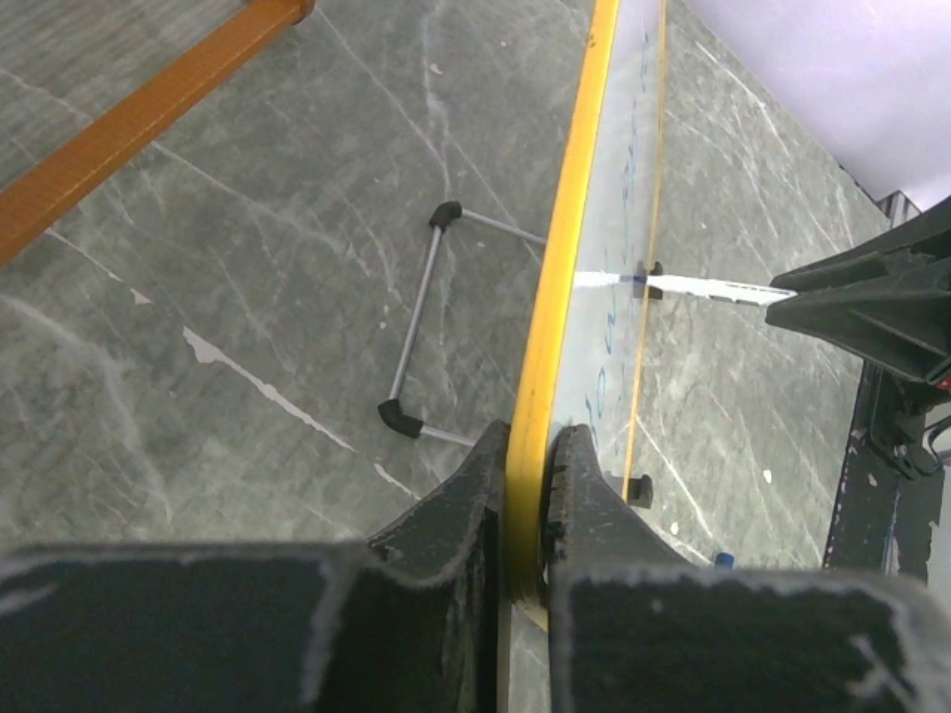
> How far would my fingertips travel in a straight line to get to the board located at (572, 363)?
2.5 centimetres
